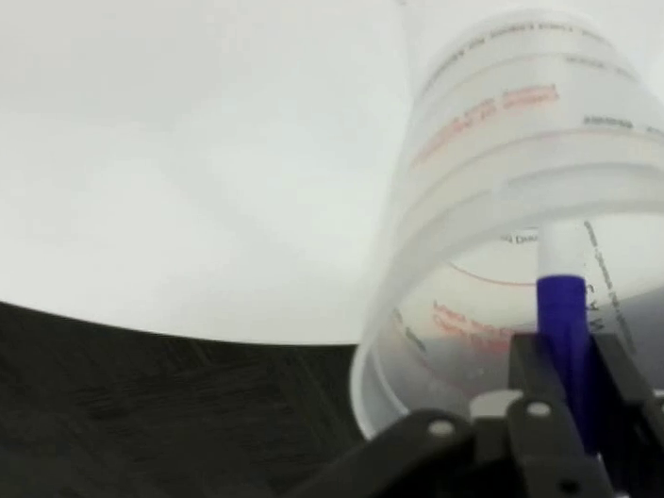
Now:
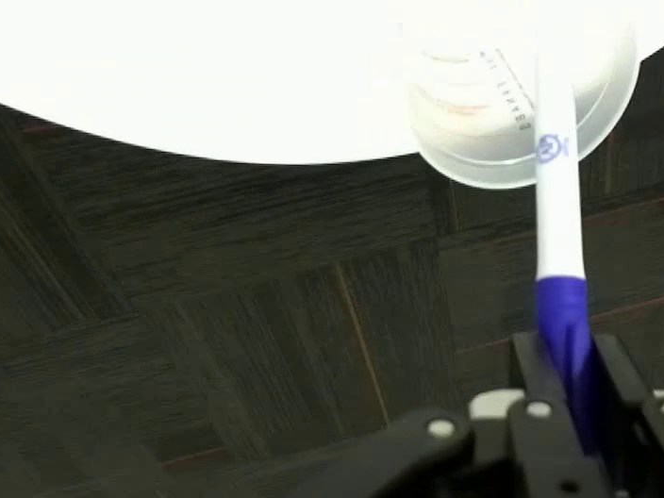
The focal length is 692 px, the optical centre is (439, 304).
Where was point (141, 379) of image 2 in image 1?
[263, 423]
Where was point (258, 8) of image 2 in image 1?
[243, 171]
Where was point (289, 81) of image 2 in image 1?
[296, 258]
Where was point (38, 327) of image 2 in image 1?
[167, 370]
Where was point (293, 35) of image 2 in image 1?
[296, 203]
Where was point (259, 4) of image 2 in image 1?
[244, 166]
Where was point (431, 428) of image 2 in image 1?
on the gripper
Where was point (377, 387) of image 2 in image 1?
hidden
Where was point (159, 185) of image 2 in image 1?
hidden
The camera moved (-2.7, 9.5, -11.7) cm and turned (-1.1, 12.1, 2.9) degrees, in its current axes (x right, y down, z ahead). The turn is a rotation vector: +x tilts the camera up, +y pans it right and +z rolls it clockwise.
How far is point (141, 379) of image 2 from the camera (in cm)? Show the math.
Match in image 1: (263, 423)
Lens distortion: small
Without the rotation = (263, 423) rotated by (1.1, -12.1, -2.9) degrees = (104, 432)
Shift in y = 432 - 379 = 53 px
Pixels from centre = 432 - 304 = 128 px
Depth = (focal length × move down - pixels from centre × move ahead) / shift = (692 × 9.5 - 128 × (-11.7)) / 53 = (6574 - (-1497.6)) / 53 = 8071.6 / 53 = 152.3 cm
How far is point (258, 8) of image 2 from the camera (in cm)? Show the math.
Match in image 1: (243, 171)
Lens distortion: small
Without the rotation = (243, 171) rotated by (1.1, -12.1, -2.9) degrees = (63, 159)
Shift in x = 63 - 258 = -195 px
Pixels from centre = 63 - 439 = -376 px
Depth = (focal length × move right - pixels from centre × move ahead) / shift = (692 × (-2.7) - (-376) × (-11.7)) / (-195) = (-1868.4 - 4399.2) / (-195) = -6267.6 / (-195) = 32.1 cm
